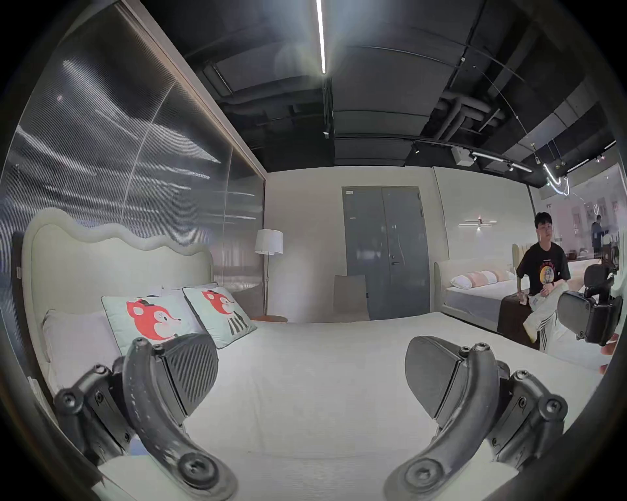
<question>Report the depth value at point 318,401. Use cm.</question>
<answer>about 44.9 centimetres</answer>
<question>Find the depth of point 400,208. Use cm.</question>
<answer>about 297.2 centimetres</answer>
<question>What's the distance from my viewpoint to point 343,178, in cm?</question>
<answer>about 313.6 centimetres</answer>
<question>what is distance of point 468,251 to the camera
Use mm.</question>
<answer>about 2708 millimetres</answer>
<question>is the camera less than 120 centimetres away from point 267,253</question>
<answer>no</answer>
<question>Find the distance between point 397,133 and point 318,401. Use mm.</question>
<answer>about 3041 millimetres</answer>
